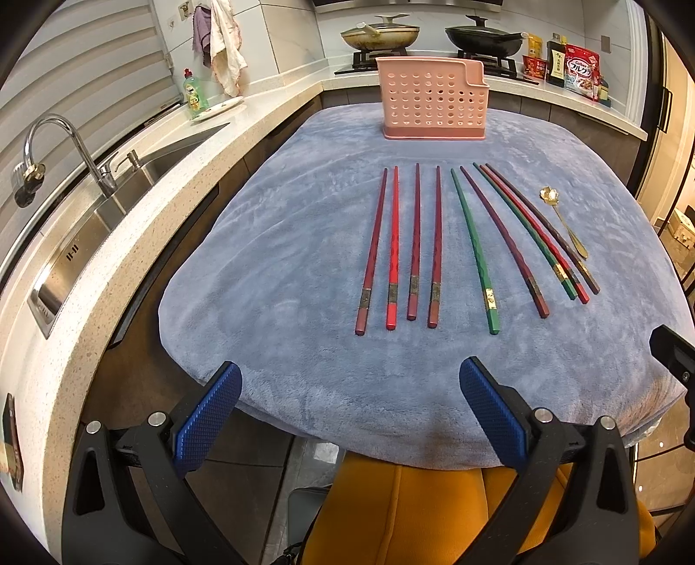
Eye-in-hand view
more remote of the red chopstick near [394, 243] and the pink perforated utensil holder near [431, 98] - The pink perforated utensil holder
more remote of the point at [441, 129] and the gold flower spoon near [564, 226] - The point at [441, 129]
more remote of the point at [438, 186] and the blue fleece cloth near [282, 270] - The point at [438, 186]
more remote of the point at [149, 210] and the point at [302, 337] - The point at [149, 210]
more remote of the point at [396, 434] and the point at [411, 104] - The point at [411, 104]
depth reading for the point at [552, 408] - 13.3 centimetres
3D distance between the pink perforated utensil holder near [431, 98] and the point at [441, 129] - 6.0 centimetres
range the gold flower spoon near [564, 226] to the blue fleece cloth near [282, 270] - 32.4 centimetres
